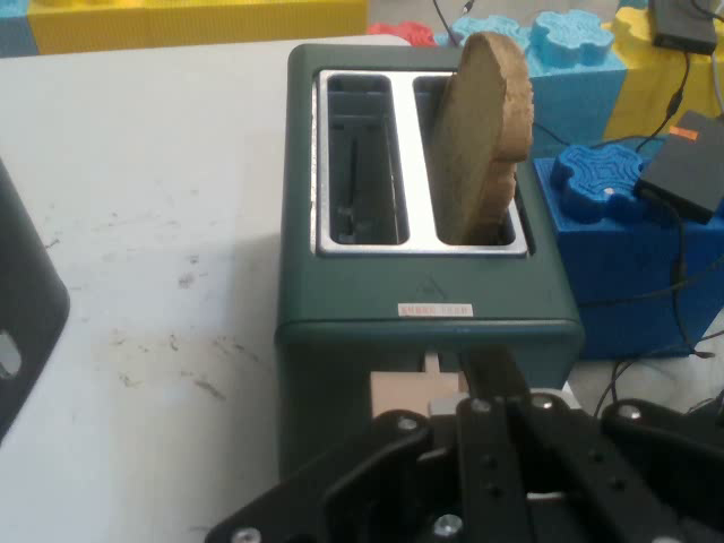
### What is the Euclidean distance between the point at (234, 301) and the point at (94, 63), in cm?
32.6 centimetres

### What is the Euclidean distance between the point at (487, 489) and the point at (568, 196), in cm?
84.0 centimetres

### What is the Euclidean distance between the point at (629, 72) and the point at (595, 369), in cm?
50.7 centimetres

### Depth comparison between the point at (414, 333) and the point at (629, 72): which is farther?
the point at (629, 72)

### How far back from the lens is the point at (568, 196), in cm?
90.1 centimetres

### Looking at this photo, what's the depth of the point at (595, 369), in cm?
110.8 centimetres

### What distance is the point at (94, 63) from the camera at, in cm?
65.0 centimetres

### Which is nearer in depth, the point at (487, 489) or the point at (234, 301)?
the point at (487, 489)

